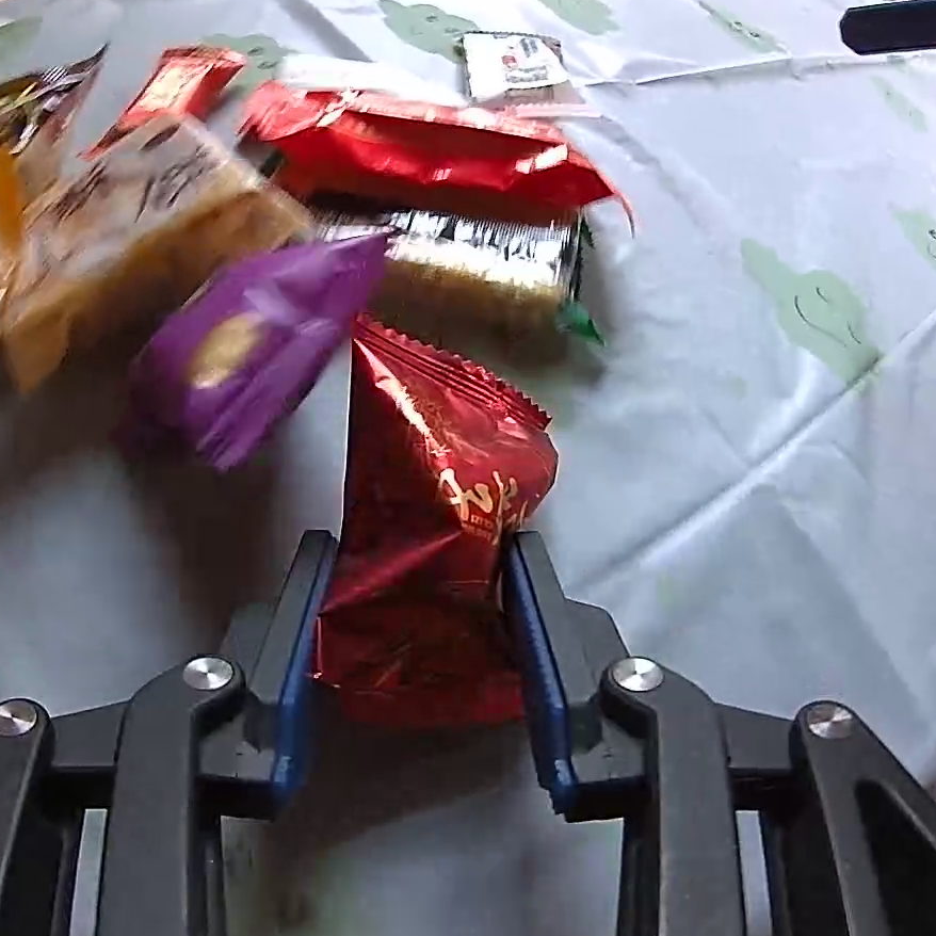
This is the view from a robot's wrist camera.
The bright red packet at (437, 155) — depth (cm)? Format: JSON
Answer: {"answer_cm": 17}
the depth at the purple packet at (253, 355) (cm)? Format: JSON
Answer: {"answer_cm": 12}
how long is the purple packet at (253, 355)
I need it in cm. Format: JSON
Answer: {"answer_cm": 5}
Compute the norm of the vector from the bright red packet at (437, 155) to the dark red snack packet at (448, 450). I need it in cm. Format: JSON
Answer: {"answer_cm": 10}
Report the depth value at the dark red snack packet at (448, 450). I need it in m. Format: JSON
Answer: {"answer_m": 0.11}
